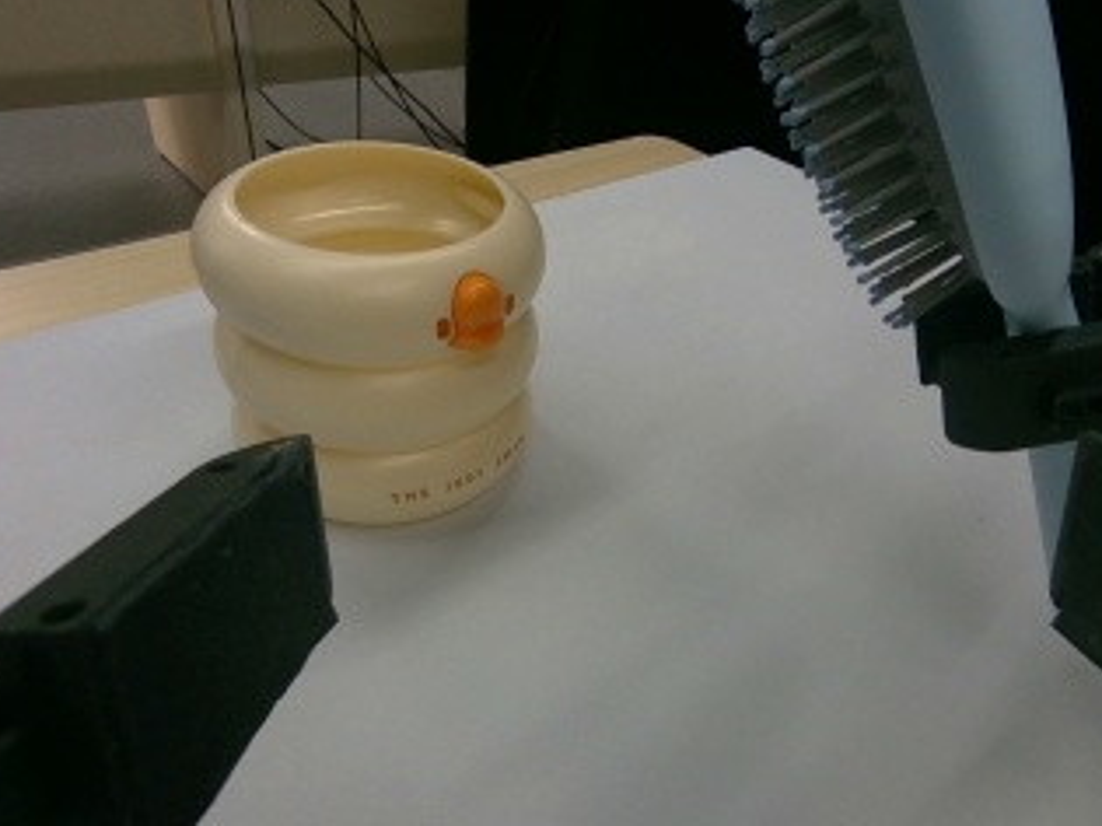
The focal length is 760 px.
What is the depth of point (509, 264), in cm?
22.1
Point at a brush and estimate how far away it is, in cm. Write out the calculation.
Position in the image: (911, 68)
Opposite edges: (804, 161), (1069, 154)
Span in the image = √((1069 − 804)² + (161 − 154)²) = 265 px
True span ≈ 4.4 cm
Depth = focal length × true span ÷ span in the image = 760 × 4.4 ÷ 265 = 12.6 cm
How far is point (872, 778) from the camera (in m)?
0.213
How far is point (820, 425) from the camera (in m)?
0.339
